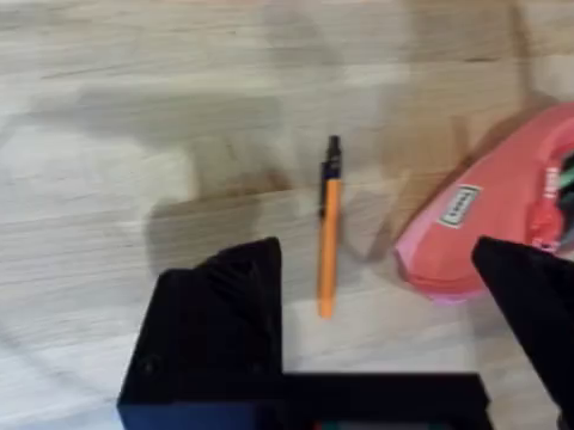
- Let me know the depth of the spot at (518,143). Tell me briefly.
- Along the camera's viewing axis, the spot at (518,143) is 343 mm out.
- Let me know the depth of the spot at (47,307). Tell me briefly.
- Along the camera's viewing axis, the spot at (47,307) is 299 mm out.
- Let me know the depth of the spot at (524,394). Tell me briefly.
- Along the camera's viewing axis, the spot at (524,394) is 429 mm out.
- Let me know the depth of the spot at (294,358). Tell me briefly.
- Along the camera's viewing axis, the spot at (294,358) is 357 mm out.
- Let me know the depth of the spot at (121,244). Tell me briefly.
- Along the camera's viewing axis, the spot at (121,244) is 308 mm out.
- Let me know the depth of the spot at (409,246). Tell me briefly.
- Along the camera's viewing axis, the spot at (409,246) is 353 mm out.
